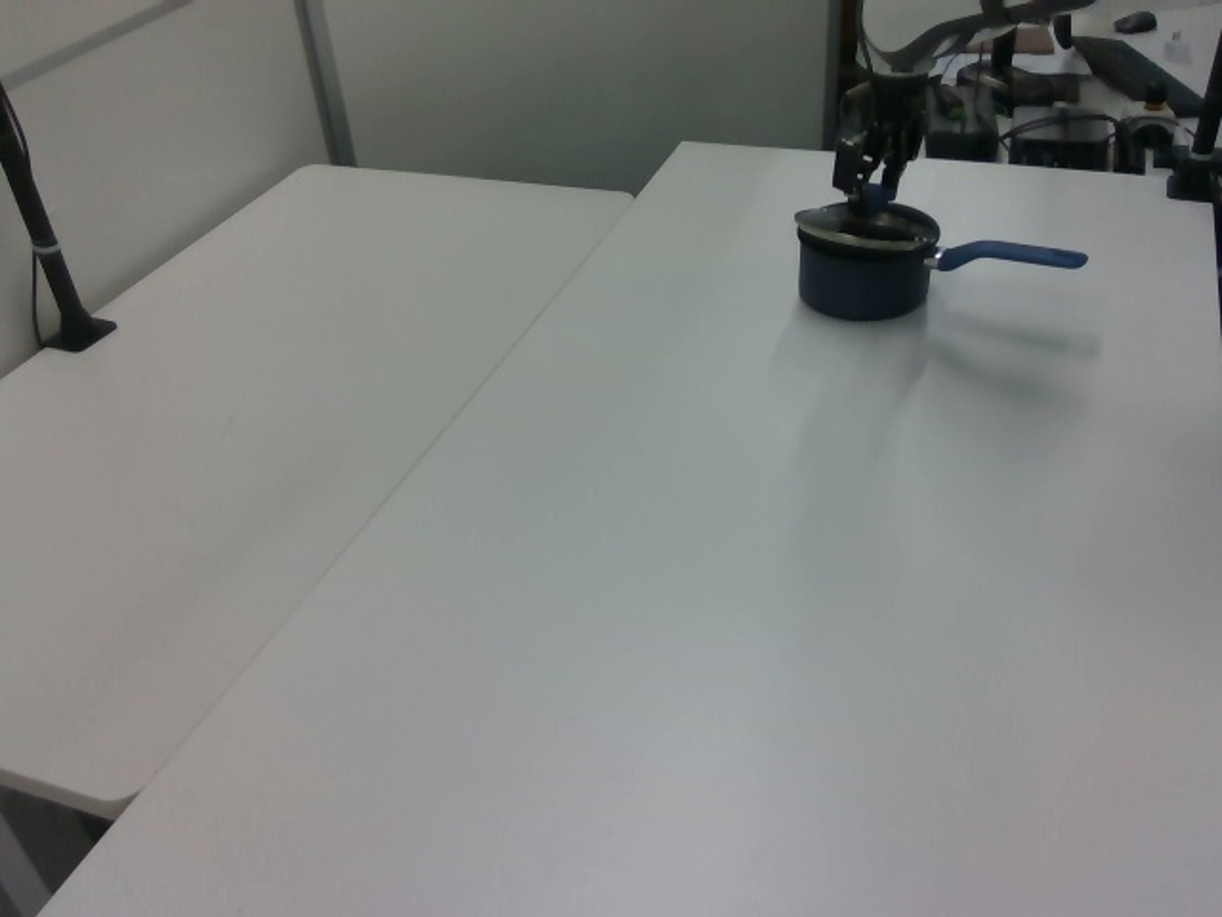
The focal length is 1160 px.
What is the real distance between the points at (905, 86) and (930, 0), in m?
0.20
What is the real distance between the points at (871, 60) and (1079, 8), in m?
0.30
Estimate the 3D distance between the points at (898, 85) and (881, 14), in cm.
17.4
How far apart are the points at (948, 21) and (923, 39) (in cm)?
3.1
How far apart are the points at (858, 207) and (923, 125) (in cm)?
12.3
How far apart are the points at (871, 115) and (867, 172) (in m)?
0.07
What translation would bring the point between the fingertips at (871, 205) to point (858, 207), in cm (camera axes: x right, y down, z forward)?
-2.3, 0.9, -3.3
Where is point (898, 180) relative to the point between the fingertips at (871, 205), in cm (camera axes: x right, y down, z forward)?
3.0, -2.8, -0.8
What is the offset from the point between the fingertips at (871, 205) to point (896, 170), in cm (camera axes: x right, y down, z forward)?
2.7, -3.8, -1.3
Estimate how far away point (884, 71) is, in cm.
125.8
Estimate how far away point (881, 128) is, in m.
1.32
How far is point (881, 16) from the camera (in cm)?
111.1
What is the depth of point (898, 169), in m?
1.40
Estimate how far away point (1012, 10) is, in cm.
102.1
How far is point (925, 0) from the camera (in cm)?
107.7
